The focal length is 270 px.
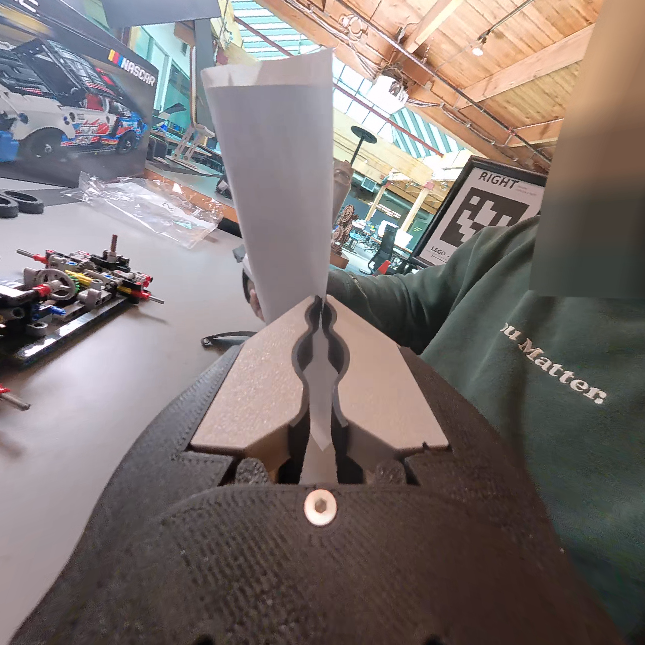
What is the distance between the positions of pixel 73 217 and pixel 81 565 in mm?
539

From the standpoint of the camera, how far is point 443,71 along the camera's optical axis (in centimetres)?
409.4

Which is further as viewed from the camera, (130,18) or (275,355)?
(130,18)

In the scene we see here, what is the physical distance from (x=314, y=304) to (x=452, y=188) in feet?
2.687

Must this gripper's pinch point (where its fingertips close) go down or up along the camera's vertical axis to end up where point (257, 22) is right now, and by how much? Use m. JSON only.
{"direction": "up", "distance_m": 4.924}

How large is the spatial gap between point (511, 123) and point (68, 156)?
19.592ft

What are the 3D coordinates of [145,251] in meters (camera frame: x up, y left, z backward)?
(0.110, 0.274, -0.419)

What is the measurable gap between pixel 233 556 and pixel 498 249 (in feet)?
1.382

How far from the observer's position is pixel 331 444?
0.246 metres

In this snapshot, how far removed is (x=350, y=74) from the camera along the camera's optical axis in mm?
4801

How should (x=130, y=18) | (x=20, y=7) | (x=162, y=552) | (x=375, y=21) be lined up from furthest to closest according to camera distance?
1. (x=375, y=21)
2. (x=130, y=18)
3. (x=20, y=7)
4. (x=162, y=552)

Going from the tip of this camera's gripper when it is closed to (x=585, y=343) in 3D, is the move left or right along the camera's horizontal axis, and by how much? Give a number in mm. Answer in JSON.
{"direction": "right", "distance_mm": 224}

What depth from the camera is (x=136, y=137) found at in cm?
57.2

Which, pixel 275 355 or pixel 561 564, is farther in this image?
pixel 275 355

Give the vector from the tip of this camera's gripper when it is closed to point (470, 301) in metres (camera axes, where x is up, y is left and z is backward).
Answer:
(0.011, -0.185, -0.184)

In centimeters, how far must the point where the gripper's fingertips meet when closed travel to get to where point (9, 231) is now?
40.1

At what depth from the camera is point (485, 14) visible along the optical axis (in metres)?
3.050

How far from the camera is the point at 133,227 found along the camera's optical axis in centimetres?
47.8

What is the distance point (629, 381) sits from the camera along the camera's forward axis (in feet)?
0.661

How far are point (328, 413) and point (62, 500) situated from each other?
144 mm

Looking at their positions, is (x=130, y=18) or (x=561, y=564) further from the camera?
(x=130, y=18)

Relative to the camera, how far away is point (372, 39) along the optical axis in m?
4.016

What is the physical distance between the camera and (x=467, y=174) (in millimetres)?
730

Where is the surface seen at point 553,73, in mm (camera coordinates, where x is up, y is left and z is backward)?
(3014, -2794, -3270)

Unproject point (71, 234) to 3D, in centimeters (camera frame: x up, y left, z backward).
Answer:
(11.7, 33.6, -36.2)

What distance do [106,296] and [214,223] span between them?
1.372 ft

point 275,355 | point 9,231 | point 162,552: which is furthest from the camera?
point 9,231
